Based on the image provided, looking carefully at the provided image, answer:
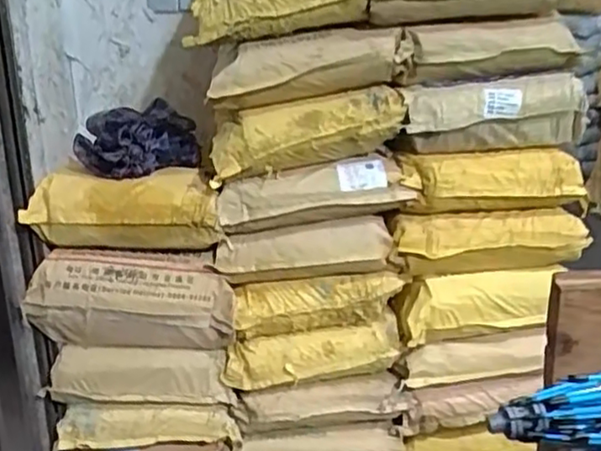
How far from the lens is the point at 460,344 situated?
58.36 inches

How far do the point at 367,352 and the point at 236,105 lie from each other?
0.621m

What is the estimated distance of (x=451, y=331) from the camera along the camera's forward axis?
146.8 cm

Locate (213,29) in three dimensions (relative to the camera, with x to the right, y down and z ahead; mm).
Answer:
(-161, -364, 1191)

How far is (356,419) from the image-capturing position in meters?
1.490

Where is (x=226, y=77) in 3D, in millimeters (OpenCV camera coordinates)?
(-150, -298, 1296)

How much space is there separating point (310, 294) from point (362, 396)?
264 mm

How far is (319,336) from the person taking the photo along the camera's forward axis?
1461 millimetres

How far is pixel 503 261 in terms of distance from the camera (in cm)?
147.1

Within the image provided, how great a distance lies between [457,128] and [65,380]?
996 mm

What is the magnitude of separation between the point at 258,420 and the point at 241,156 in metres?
0.612

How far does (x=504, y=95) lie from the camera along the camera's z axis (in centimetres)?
137.1

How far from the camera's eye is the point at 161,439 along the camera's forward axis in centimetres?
145.7

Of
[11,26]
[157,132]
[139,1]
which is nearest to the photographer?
[11,26]

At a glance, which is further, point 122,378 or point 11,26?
point 122,378

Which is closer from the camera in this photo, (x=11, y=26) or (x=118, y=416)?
(x=11, y=26)

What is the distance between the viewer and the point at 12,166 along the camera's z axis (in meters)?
1.313

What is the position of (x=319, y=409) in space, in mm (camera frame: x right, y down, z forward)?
(44, 421, 1483)

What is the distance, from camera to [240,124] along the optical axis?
4.236 ft

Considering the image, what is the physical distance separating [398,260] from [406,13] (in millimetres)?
512

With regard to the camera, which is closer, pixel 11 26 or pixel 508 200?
pixel 11 26

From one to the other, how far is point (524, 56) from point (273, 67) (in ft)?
1.736

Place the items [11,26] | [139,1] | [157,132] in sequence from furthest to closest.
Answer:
[139,1]
[157,132]
[11,26]
